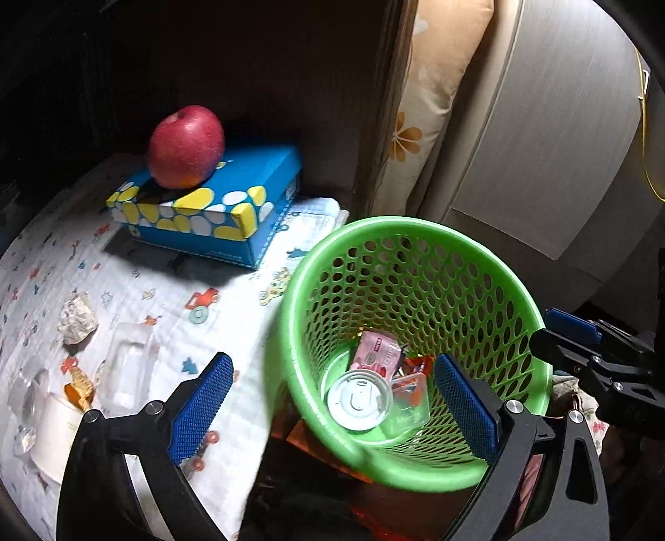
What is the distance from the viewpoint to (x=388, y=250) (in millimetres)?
296

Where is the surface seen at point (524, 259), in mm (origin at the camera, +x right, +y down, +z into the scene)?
(537, -65, 567)

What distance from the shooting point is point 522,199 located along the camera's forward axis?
446 millimetres

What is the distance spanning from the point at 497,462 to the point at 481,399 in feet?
0.099

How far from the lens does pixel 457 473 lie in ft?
0.409

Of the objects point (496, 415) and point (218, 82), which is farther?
point (218, 82)

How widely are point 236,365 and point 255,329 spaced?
0.039 m

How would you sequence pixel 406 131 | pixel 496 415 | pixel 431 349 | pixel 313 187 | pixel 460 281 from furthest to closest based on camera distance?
pixel 406 131 → pixel 431 349 → pixel 313 187 → pixel 460 281 → pixel 496 415

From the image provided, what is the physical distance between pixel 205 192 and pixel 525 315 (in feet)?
1.207

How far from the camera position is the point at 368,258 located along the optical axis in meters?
0.297

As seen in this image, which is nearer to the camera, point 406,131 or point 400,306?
point 400,306

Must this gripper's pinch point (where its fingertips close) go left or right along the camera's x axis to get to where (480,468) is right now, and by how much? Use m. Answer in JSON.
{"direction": "right", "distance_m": 0.108}

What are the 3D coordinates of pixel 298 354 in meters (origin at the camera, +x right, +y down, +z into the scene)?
(-0.023, 0.049, 0.170)

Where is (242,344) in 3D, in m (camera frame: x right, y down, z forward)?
(-0.082, 0.057, 0.222)

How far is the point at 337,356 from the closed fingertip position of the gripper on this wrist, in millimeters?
298

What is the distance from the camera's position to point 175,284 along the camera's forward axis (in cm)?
25.8

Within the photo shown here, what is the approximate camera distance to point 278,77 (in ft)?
0.763

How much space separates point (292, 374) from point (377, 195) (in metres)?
0.647

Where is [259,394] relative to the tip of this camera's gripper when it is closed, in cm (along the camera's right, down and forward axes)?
(-6.1, 5.8, 6.5)

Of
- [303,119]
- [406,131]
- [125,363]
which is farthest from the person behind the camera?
[406,131]

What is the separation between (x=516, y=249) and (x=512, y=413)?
2.202ft

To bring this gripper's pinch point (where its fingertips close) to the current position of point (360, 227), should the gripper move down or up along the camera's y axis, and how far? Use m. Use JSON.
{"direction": "up", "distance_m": 0.092}

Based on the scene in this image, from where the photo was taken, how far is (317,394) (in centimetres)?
15.8

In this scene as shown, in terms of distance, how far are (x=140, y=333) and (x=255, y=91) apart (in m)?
0.322

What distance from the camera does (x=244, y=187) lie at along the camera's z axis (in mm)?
225

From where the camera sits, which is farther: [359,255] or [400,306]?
[400,306]

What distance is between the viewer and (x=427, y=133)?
497 millimetres
